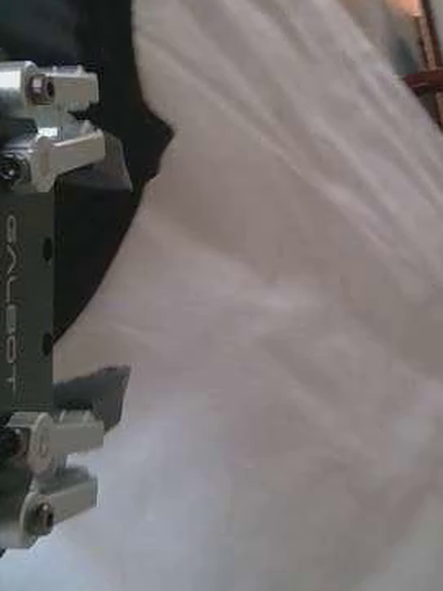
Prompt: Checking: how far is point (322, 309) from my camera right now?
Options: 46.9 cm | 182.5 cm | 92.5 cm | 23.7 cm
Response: 46.9 cm

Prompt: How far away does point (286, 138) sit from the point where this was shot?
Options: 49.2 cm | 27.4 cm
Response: 49.2 cm

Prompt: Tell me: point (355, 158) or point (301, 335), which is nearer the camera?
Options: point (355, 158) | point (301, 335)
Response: point (301, 335)

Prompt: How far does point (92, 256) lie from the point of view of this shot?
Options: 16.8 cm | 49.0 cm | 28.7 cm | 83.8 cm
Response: 28.7 cm

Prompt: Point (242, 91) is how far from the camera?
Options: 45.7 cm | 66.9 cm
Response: 45.7 cm

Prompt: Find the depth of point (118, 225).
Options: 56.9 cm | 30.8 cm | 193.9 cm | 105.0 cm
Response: 30.8 cm

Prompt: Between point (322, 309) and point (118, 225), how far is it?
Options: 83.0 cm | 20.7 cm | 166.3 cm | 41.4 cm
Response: 20.7 cm

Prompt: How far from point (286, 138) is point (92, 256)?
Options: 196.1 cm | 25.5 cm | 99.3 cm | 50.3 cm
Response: 25.5 cm

